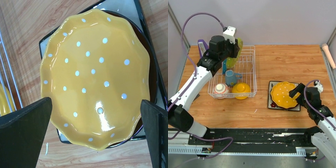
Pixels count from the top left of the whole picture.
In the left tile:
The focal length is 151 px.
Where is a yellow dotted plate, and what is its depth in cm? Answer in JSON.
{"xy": [94, 80], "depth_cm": 22.1}
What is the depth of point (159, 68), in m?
0.210
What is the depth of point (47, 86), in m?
0.268
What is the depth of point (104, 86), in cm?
21.2
